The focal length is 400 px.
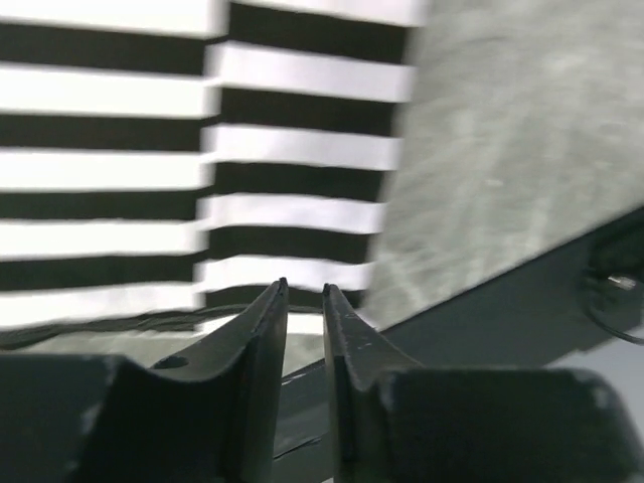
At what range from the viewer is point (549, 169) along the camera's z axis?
0.889ft

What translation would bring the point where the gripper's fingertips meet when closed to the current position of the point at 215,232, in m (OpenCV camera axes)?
(-0.056, -0.024, 0.084)

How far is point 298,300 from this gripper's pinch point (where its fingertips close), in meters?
0.12

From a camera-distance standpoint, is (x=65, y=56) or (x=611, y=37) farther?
(x=611, y=37)

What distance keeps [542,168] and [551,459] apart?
0.933 ft

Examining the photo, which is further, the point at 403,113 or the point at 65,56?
the point at 403,113

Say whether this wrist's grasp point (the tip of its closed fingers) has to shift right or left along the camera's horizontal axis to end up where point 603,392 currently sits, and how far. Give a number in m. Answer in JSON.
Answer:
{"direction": "right", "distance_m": 0.029}

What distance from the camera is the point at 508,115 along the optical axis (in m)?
0.25

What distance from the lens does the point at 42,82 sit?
18.4cm

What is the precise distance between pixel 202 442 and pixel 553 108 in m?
0.28

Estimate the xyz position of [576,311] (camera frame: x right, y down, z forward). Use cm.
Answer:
(21.7, 5.7, 33.1)

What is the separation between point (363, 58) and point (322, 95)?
3.0cm

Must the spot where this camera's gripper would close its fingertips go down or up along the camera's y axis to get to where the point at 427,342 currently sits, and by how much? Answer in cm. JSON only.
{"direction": "down", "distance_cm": 5.9}

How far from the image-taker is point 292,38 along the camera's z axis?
0.659 feet

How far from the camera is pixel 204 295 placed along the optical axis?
0.25 metres

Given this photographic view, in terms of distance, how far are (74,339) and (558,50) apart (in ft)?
1.13

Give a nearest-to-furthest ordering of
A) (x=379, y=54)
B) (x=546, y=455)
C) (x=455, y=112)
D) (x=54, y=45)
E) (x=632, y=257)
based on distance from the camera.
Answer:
(x=546, y=455) < (x=54, y=45) < (x=379, y=54) < (x=455, y=112) < (x=632, y=257)

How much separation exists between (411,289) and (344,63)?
157 mm

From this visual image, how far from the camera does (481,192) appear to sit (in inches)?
10.44

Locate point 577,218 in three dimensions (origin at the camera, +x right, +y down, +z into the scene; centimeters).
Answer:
(19.4, -1.9, 29.5)

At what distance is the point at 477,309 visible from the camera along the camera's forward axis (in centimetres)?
30.4

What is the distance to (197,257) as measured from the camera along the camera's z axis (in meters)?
0.24

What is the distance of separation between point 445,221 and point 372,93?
100 mm

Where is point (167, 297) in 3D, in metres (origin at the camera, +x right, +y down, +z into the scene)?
(-0.094, 0.033, 0.242)

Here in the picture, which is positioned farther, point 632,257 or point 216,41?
point 632,257

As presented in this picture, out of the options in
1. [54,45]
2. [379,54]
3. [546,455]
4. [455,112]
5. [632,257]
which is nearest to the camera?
[546,455]

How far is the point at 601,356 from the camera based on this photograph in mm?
365
